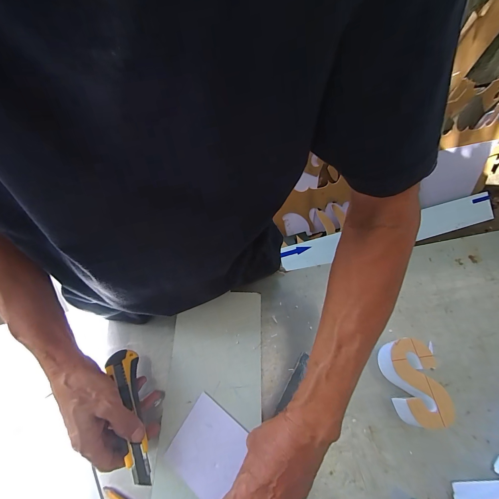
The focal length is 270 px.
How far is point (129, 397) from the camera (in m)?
0.333
